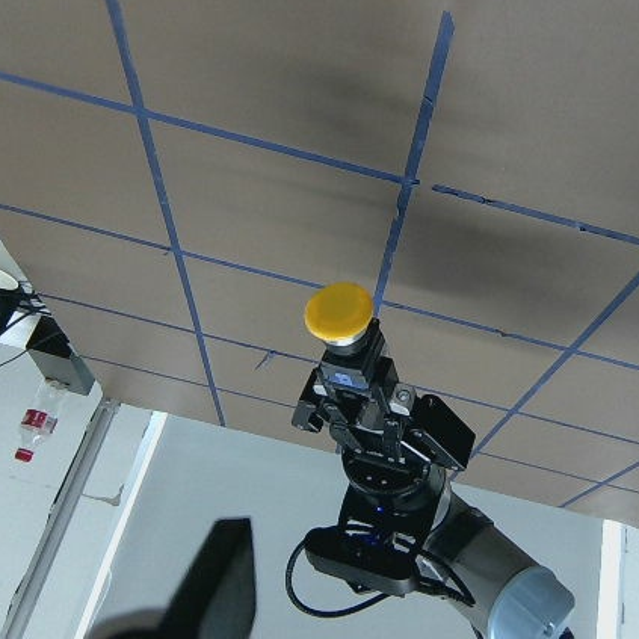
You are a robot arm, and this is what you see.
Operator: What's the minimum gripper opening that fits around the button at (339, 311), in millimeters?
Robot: The button at (339, 311): about 42 mm.
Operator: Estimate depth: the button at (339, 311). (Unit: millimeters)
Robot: 415 mm or so.
